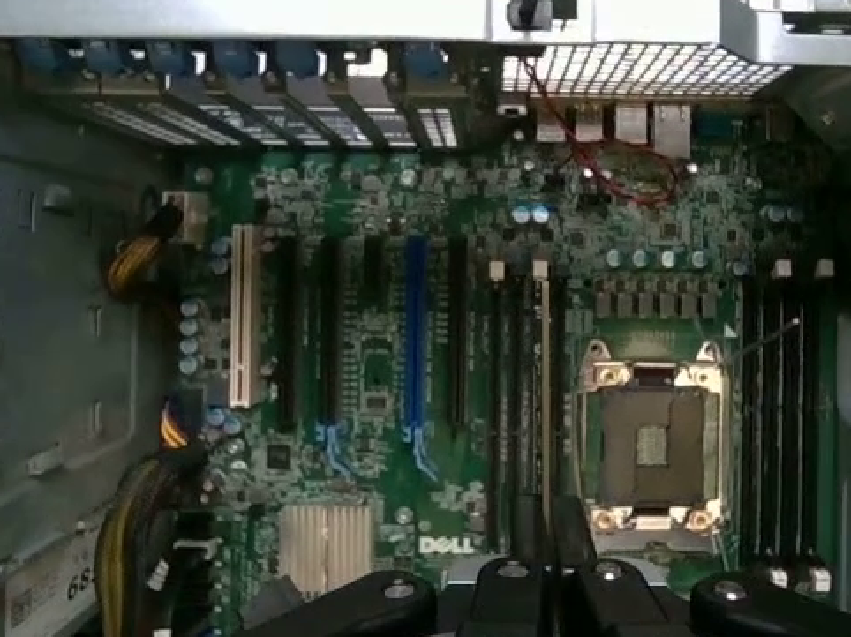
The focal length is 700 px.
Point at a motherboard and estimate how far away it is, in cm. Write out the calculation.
Location: (424, 341)
Endpoints: (173, 397), (822, 342)
Span in pixels = √((822 - 173)² + (397 - 342)²) = 651 px
Real span ≈ 31.7 cm
Distance = focal length × real span / span in pixels = 700 × 31.7 / 651 = 34.1 cm
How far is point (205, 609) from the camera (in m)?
0.333
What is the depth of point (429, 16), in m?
0.193
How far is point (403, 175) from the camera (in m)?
0.345
